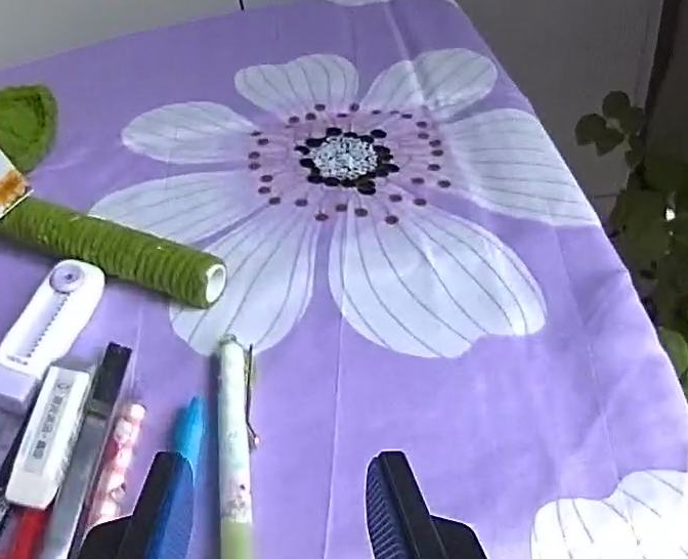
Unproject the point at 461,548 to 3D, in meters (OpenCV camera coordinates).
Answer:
(0.017, 0.038, 0.084)

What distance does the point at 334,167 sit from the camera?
310mm

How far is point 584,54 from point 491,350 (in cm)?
66.0

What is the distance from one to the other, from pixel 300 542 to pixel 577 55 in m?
0.745

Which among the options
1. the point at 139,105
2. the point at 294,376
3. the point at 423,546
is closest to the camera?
the point at 423,546

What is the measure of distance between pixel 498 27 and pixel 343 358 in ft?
1.993

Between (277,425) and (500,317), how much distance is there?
94 mm

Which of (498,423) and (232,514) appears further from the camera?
(498,423)

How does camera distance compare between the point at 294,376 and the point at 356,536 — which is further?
the point at 294,376

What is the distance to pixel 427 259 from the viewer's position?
263 mm

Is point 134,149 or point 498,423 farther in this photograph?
point 134,149

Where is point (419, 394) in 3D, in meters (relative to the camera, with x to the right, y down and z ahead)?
(0.027, 0.040, 0.220)

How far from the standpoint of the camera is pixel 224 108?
35.6cm

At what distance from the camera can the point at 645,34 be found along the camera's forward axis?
2.392 ft

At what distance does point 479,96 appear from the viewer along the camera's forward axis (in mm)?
340

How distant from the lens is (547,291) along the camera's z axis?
0.246 meters

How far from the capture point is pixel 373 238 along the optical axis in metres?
0.275

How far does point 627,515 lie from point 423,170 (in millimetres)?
185

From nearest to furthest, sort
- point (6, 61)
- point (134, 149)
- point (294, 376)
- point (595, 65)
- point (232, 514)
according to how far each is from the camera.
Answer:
point (232, 514)
point (294, 376)
point (134, 149)
point (6, 61)
point (595, 65)

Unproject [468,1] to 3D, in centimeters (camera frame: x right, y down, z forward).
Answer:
(15.0, -32.2, 67.6)

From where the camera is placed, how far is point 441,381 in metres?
0.223

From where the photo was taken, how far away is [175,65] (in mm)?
402

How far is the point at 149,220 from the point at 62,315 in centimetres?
7.6
